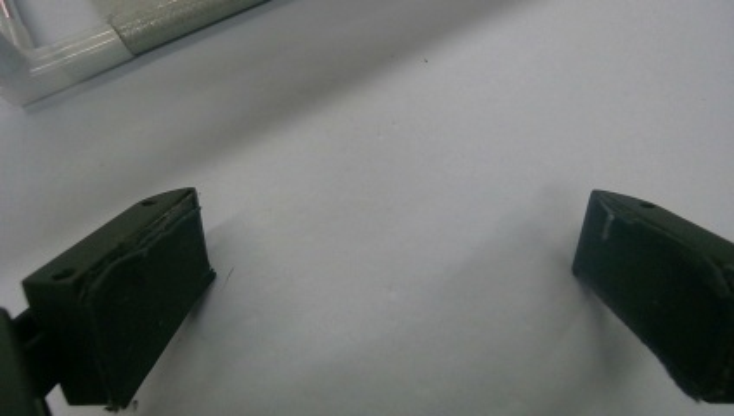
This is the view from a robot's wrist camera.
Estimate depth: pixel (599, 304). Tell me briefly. Pixel (599, 304) has a depth from the camera of 9.5 centimetres.
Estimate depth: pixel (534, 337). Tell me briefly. Pixel (534, 337) has a depth from the camera of 9.1 centimetres.
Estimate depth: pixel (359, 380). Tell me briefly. Pixel (359, 380) has a depth from the camera of 8.7 centimetres.
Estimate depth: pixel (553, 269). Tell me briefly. Pixel (553, 269) has a depth from the camera of 9.8 centimetres.
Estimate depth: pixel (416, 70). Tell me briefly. Pixel (416, 70) has a depth from the camera of 12.2 centimetres.
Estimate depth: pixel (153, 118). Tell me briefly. Pixel (153, 118) has a depth from the camera of 11.3 centimetres.
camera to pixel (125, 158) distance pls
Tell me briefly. Pixel (125, 158) sits 10.7 centimetres from the camera.
